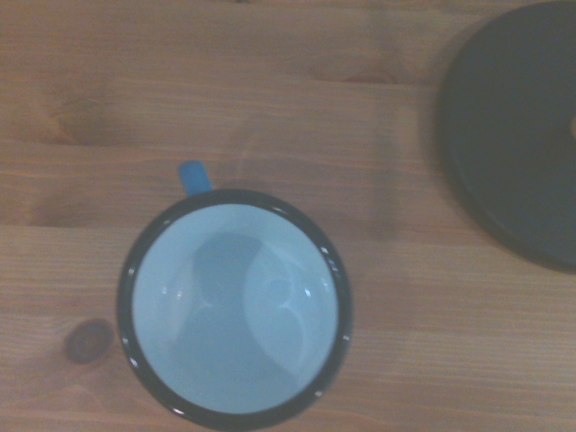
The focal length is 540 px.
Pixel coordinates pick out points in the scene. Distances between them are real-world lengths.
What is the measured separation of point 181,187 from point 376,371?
142 millimetres

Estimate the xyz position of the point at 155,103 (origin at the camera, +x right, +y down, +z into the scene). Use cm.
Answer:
(-7.4, -6.8, 31.0)

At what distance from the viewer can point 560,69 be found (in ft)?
0.988

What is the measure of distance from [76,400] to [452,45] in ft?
0.927

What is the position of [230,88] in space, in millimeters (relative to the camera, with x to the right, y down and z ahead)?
(-31, -77, 313)

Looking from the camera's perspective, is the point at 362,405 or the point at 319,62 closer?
the point at 362,405

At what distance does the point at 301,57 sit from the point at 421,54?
7.0 centimetres

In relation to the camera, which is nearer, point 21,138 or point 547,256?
point 547,256

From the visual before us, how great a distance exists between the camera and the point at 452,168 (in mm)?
291

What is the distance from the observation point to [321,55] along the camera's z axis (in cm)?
31.8

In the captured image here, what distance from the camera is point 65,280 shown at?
286mm

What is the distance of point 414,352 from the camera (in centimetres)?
28.2

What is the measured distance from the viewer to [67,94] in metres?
0.310

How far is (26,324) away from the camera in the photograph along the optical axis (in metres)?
0.281

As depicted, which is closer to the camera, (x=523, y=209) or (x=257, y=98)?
(x=523, y=209)

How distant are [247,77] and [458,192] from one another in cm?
13.4

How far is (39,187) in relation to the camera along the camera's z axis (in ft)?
0.974

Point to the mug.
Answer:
[234,306]
